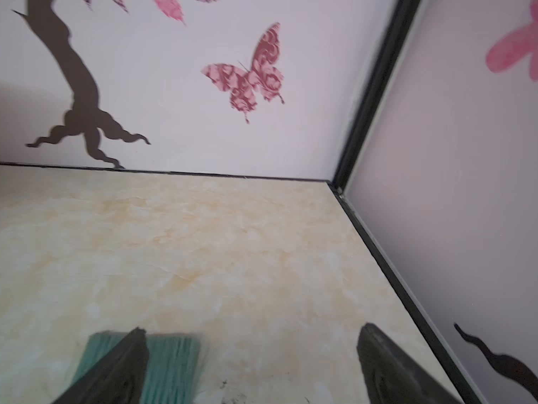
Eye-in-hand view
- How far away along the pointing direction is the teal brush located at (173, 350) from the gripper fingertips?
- 10.8 cm.
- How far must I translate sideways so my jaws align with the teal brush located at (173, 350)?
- Left by 8.6 cm.
